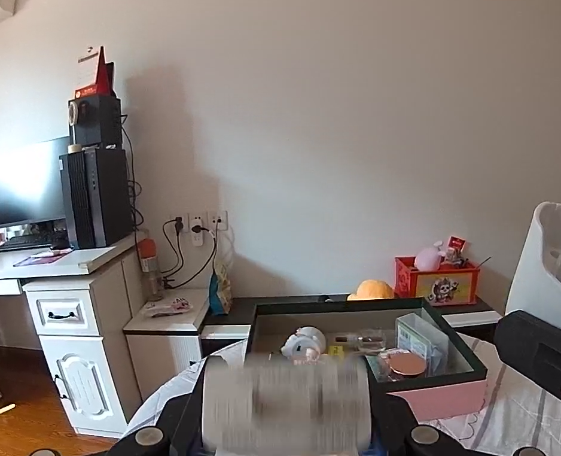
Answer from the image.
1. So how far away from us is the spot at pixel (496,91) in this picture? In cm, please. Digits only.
147.5
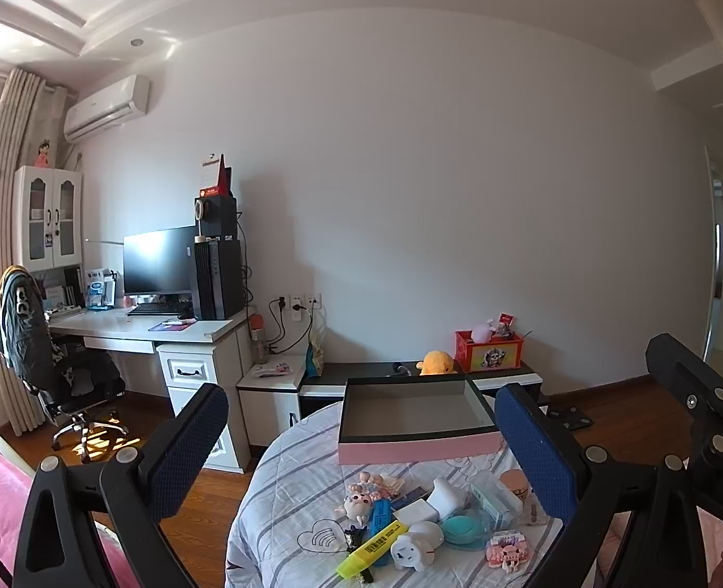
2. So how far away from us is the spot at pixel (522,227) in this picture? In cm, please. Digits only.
165.0
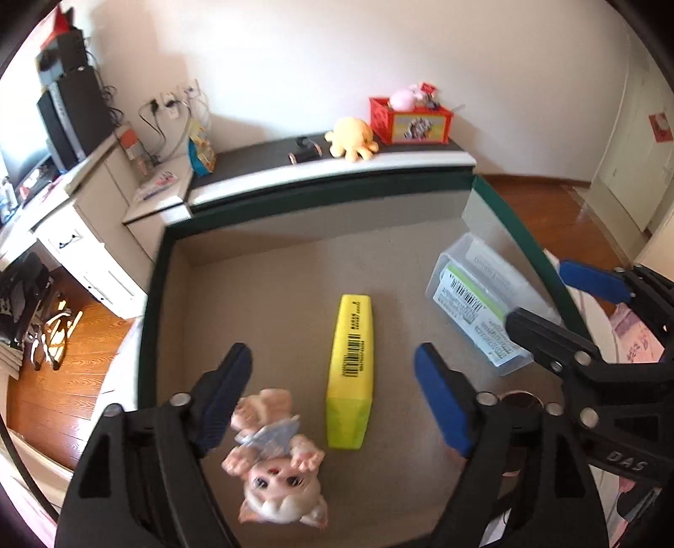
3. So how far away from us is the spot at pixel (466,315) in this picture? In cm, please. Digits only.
14.7
